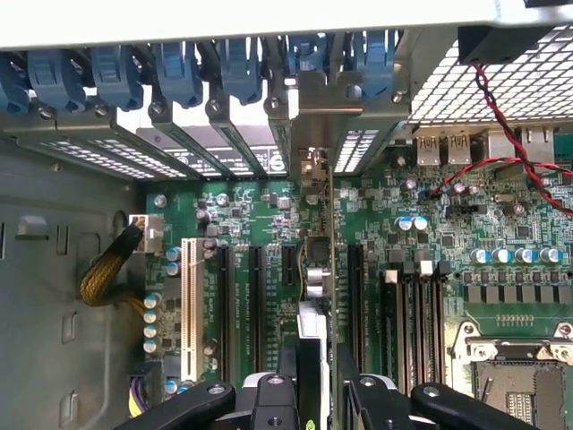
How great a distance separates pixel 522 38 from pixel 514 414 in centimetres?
21.6

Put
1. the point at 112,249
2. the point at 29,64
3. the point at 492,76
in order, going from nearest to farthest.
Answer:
1. the point at 29,64
2. the point at 492,76
3. the point at 112,249

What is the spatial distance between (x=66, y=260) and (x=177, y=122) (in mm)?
97

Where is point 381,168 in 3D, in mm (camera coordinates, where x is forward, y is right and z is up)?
(224, 61, 32)

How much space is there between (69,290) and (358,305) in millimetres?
158

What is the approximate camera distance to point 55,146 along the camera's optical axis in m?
0.144

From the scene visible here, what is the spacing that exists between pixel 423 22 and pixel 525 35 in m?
0.030

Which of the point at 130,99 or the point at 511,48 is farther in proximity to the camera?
the point at 130,99

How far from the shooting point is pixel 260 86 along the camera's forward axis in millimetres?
114

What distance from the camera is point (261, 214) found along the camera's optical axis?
0.228 metres

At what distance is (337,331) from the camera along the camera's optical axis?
0.219 m

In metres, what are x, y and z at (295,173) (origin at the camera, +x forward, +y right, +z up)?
(0.208, 0.005, 0.027)

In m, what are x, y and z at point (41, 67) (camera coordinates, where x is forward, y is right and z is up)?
(0.108, -0.076, 0.047)

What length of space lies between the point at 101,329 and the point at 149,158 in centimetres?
10.1

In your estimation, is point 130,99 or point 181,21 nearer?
point 181,21

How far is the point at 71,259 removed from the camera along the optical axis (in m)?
0.173

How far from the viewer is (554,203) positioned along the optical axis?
0.120 meters

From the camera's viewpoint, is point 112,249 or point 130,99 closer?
point 130,99

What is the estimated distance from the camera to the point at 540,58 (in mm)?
122

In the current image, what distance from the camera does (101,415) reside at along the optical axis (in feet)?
0.634

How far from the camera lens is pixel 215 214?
0.755ft

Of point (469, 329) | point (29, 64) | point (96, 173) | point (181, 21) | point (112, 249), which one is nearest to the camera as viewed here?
point (181, 21)

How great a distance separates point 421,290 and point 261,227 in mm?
105
